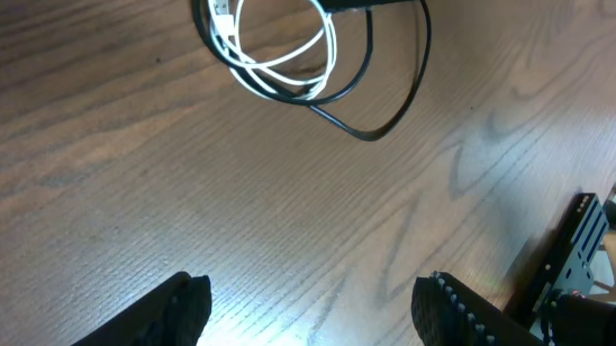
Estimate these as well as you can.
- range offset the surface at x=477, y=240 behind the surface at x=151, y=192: 16.3 centimetres
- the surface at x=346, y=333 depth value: 31.1 centimetres
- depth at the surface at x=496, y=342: 6.4 centimetres
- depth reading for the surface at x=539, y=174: 47.1 centimetres
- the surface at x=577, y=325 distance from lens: 38.6 centimetres
